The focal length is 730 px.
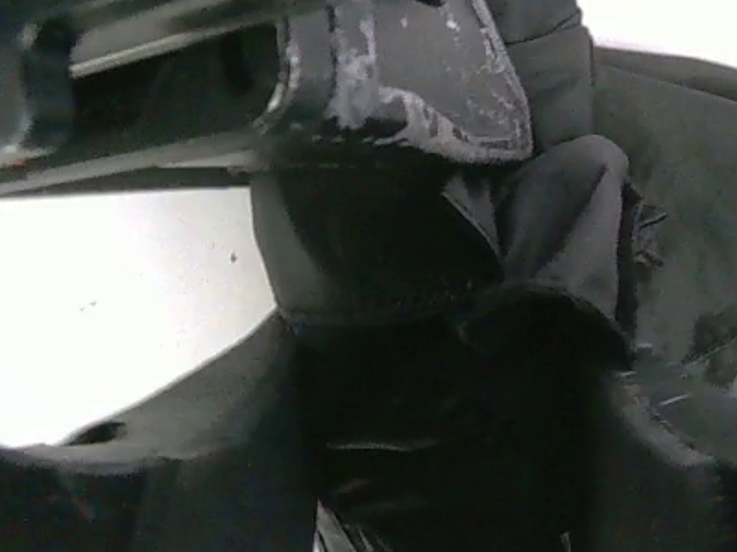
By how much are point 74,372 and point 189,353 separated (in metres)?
0.023

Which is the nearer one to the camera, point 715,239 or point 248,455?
point 248,455

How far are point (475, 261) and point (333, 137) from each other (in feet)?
0.143

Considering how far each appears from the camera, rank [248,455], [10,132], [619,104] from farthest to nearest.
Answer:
[619,104] > [248,455] > [10,132]

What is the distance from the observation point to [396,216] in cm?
10.5

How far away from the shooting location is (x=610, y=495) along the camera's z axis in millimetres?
90

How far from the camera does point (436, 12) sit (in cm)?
9.4

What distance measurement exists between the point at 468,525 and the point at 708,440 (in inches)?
1.96

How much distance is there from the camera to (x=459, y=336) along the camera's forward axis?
109 millimetres

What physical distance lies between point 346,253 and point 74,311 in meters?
0.078

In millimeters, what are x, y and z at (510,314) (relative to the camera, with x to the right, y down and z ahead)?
(21, 6, 106)

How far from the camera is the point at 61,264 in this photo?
0.515 ft

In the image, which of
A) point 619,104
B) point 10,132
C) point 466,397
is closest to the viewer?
point 10,132

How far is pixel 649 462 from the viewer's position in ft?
0.243

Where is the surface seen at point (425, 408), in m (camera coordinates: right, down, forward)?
(0.009, 0.020, 0.113)

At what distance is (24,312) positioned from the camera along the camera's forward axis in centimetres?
15.6

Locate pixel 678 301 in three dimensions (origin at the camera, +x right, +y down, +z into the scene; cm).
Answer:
(7.5, 0.6, 16.7)

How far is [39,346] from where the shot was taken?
15.7cm

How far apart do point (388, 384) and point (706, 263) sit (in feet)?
0.312

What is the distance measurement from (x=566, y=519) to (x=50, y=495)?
0.085 m

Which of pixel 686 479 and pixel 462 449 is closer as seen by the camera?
pixel 686 479

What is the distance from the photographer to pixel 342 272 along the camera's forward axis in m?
0.108

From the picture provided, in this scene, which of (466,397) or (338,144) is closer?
(338,144)
